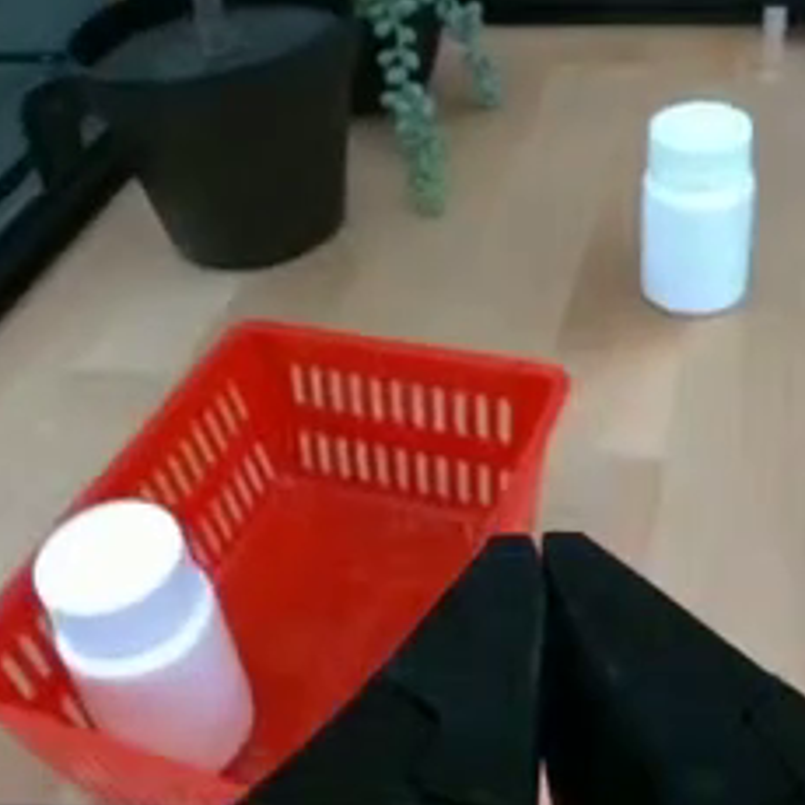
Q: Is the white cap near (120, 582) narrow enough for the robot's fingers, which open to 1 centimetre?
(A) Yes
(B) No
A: B
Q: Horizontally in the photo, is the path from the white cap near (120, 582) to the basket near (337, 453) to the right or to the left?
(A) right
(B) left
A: A
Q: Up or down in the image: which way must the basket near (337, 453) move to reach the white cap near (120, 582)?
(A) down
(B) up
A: A
